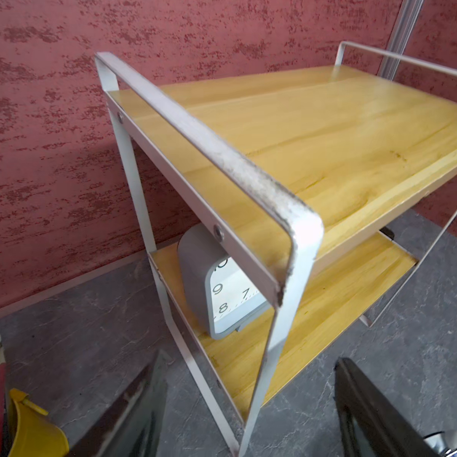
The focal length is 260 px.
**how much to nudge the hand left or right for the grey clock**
Looks like 22 mm to the left.

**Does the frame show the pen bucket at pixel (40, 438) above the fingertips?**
No.

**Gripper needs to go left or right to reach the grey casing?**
Left, I think.

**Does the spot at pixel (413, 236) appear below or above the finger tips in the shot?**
In the shot, the spot at pixel (413, 236) is above the finger tips.

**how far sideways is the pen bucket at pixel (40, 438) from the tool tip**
For the pen bucket: 207 mm to the left.

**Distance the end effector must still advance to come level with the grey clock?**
Close to 118 mm.

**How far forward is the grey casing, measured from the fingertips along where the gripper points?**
It's 102 mm.

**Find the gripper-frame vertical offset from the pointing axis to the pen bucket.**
Approximately 202 mm down.

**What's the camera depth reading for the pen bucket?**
Its depth is about 253 mm.

